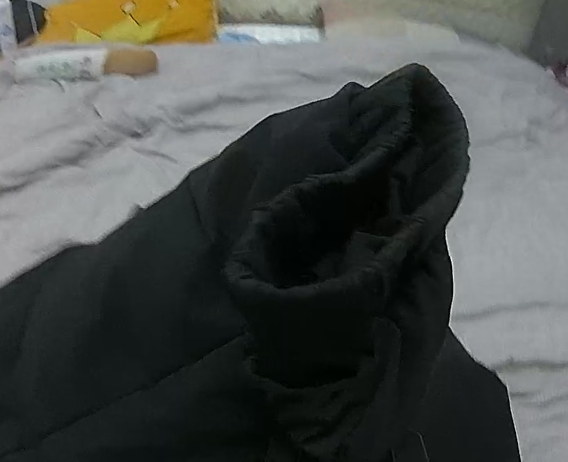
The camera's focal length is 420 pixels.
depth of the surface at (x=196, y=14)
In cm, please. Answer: Relative to the camera, the surface at (x=196, y=14) sits at a depth of 122 centimetres.
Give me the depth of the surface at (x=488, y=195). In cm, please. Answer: Seen from the camera, the surface at (x=488, y=195) lies at a depth of 68 centimetres.
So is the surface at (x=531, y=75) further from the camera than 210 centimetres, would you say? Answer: no
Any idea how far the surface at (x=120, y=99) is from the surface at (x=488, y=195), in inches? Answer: The direct distance between the surface at (x=120, y=99) and the surface at (x=488, y=195) works out to 30 inches.
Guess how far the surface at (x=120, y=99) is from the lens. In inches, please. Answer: From the lens, the surface at (x=120, y=99) is about 34 inches away.
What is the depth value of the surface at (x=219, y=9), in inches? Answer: The surface at (x=219, y=9) appears at a camera distance of 54 inches.
